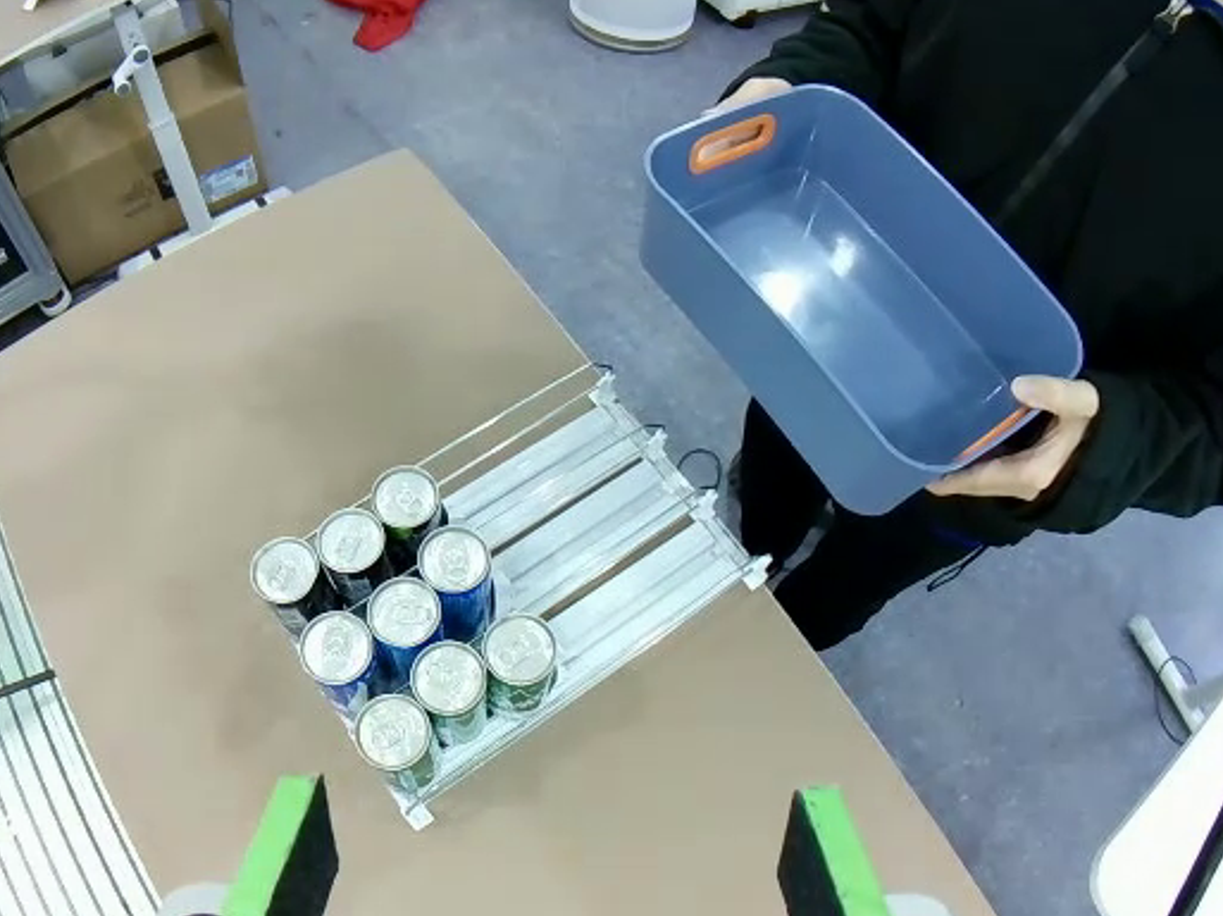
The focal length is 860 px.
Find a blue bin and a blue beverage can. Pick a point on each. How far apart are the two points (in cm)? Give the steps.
Blue bin: pixel (864, 301), depth ≈ 58.6 cm
Blue beverage can: pixel (334, 642), depth ≈ 57.5 cm
Gap across the image ≈ 45.5 cm
Depth gap = 58.6 - 57.5 = 1.1 cm
Total distance = √(gap across the image² + depth gap²) = √(45.5² + 1.1²) = 45.5 cm
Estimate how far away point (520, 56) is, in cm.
227.4
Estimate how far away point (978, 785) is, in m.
1.631
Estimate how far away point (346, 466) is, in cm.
78.4
